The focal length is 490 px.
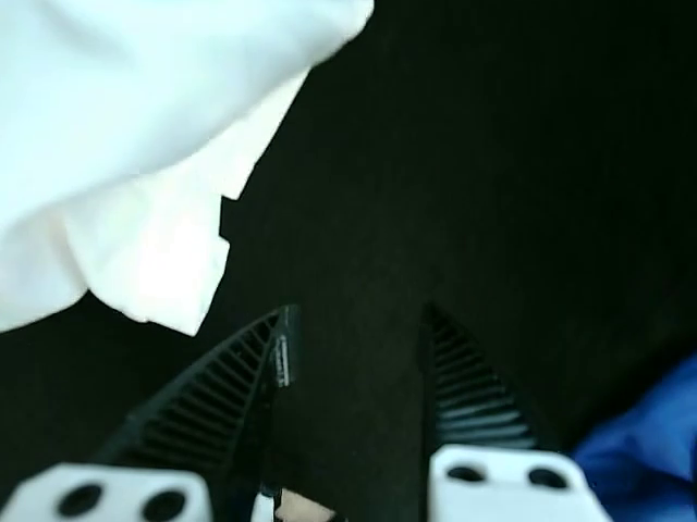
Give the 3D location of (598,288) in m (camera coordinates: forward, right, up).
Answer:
(0.205, 0.104, -0.012)

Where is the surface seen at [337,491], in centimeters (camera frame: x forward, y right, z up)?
(24.6, -0.5, -11.5)

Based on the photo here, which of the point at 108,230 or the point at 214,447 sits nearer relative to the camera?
the point at 214,447

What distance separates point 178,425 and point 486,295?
6.00 inches

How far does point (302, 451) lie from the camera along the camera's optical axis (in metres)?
0.24

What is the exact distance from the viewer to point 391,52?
0.19m

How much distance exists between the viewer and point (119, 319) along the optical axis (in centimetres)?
23.0

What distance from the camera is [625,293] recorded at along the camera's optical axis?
204 mm

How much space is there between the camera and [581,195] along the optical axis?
19.5 centimetres

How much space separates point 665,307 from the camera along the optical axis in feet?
0.67

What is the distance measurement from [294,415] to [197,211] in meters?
0.11

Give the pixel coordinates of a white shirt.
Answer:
(132, 143)

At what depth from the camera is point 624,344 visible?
0.21m

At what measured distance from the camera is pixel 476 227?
0.20m

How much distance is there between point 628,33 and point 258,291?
0.18m

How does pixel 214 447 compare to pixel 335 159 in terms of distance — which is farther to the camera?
pixel 335 159

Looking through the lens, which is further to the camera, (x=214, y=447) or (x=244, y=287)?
(x=244, y=287)

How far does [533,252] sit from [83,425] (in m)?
0.23
